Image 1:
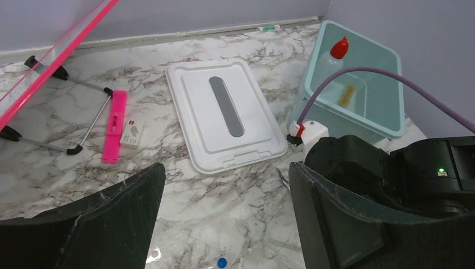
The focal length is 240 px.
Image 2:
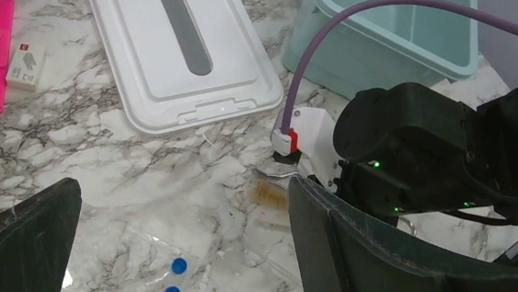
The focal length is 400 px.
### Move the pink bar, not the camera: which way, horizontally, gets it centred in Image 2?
Right

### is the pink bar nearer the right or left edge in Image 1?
Left

